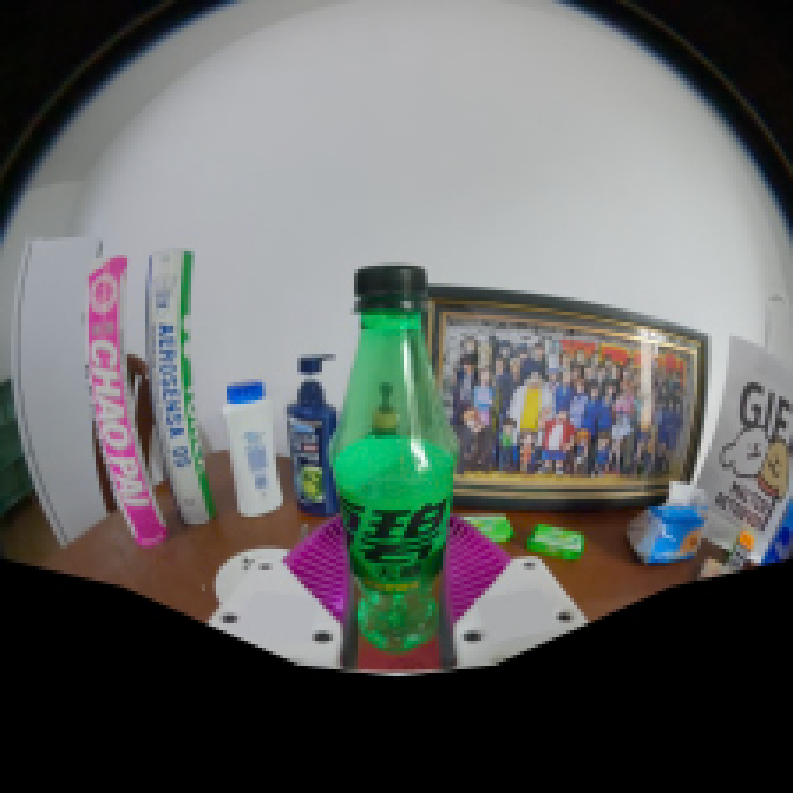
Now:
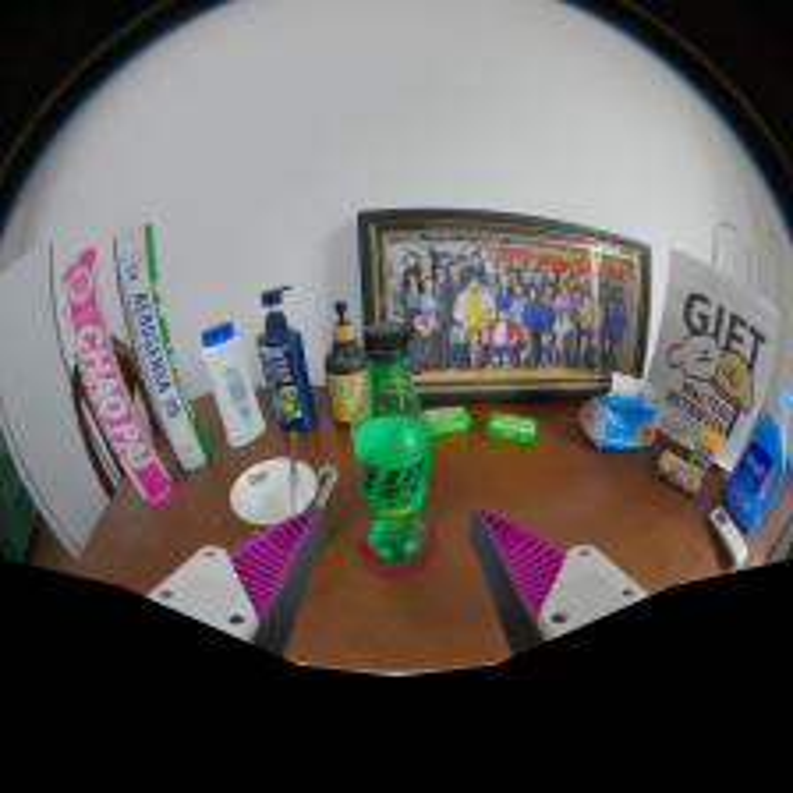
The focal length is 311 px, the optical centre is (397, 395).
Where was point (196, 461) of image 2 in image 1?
[198, 517]
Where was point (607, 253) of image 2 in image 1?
[665, 345]
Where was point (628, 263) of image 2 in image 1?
[686, 356]
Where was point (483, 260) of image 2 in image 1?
[546, 353]
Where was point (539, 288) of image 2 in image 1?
[601, 387]
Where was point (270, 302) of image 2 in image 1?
[308, 370]
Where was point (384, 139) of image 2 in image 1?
[449, 208]
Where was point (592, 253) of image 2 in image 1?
[655, 347]
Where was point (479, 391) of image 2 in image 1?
[525, 498]
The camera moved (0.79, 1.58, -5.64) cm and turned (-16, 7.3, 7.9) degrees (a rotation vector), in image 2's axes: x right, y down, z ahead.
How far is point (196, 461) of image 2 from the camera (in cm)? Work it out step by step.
Match in image 1: (198, 517)
Lens distortion: too large to triangulate
Estimated depth ≈ 43.5 cm
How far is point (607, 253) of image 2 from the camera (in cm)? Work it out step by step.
Match in image 1: (665, 345)
Lens distortion: too large to triangulate
Estimated depth ≈ 46.5 cm
